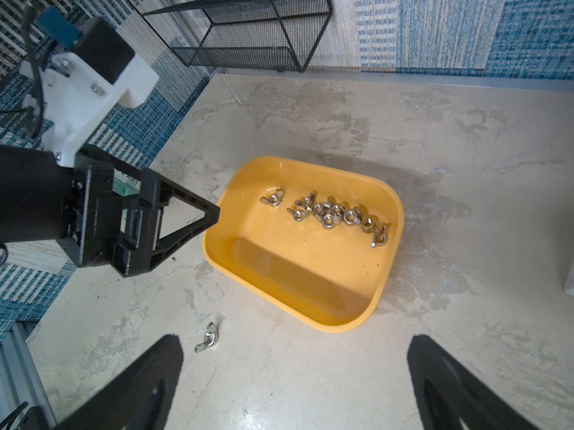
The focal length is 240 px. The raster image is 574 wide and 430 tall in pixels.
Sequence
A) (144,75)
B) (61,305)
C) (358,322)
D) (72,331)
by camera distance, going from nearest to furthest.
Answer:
(144,75) → (358,322) → (72,331) → (61,305)

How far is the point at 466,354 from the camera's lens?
0.769 feet

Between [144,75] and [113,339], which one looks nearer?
[144,75]

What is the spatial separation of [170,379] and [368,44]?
51.4 cm

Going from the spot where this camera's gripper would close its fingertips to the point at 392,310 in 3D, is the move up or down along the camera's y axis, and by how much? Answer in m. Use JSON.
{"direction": "down", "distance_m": 0.052}

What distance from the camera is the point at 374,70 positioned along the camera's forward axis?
0.458 m

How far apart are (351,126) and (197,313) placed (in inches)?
14.79

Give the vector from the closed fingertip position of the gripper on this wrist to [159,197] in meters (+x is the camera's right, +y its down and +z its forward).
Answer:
(-0.093, -0.061, 0.078)

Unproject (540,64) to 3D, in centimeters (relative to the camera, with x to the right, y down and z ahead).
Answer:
(35.0, -19.3, 32.0)

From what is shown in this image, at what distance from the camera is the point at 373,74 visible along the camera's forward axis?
1.471 ft

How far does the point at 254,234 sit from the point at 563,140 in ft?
1.351

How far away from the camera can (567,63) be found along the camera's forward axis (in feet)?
0.999

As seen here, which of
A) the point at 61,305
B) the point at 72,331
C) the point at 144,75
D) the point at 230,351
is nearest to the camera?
the point at 144,75

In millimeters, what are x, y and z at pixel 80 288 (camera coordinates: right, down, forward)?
(-428, 142, 514)

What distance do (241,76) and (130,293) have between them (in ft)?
1.689

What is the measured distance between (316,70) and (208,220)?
43.5 centimetres

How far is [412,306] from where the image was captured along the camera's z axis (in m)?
0.268

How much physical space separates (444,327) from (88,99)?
0.361 meters

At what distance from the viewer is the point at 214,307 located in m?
0.370

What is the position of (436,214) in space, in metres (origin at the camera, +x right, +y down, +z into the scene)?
(0.187, -0.001, 0.297)

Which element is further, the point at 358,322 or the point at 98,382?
the point at 98,382

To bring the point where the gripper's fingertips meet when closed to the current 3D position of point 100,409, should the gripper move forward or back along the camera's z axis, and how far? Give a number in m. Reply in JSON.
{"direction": "back", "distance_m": 0.033}

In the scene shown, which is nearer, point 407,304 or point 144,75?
point 144,75

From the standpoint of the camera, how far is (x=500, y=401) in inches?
2.48

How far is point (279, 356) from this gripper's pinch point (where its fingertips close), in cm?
23.8

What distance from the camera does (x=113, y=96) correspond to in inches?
6.76

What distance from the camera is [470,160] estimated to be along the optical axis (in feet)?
1.008
